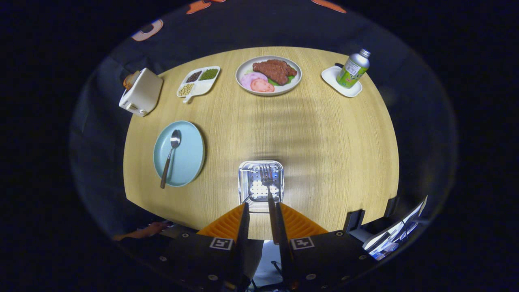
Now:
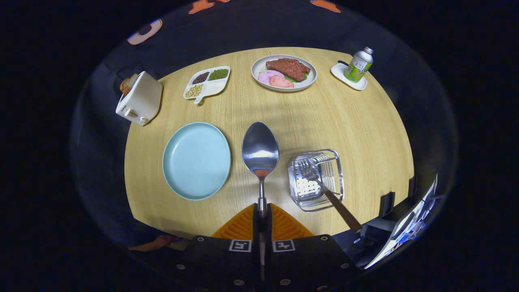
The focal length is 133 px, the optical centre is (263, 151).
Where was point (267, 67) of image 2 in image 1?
[253, 69]
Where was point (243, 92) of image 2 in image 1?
[226, 93]
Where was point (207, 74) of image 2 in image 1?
[200, 73]
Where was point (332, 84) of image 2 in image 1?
[318, 89]
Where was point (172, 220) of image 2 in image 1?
[156, 202]
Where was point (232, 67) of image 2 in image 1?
[222, 67]
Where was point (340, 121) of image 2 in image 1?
[315, 129]
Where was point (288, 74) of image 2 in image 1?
[271, 77]
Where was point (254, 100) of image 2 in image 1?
[233, 102]
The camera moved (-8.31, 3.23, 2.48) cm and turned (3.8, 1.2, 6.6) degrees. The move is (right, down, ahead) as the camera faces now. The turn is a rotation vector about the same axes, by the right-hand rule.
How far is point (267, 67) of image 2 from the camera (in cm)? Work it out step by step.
Same point in image 1: (253, 69)
Lens distortion: too large to triangulate
Depth ≈ 33.7 cm
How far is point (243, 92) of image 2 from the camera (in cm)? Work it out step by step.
Same point in image 1: (226, 93)
Lens distortion: too large to triangulate
Depth ≈ 34.1 cm
